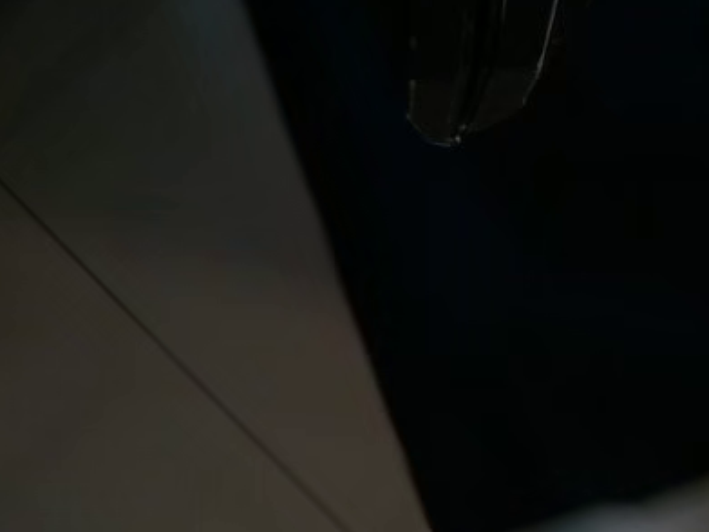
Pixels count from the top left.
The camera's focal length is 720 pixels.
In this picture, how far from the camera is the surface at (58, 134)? About 800mm
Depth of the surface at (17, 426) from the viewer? About 877mm
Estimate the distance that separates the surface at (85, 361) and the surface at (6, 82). About 324mm
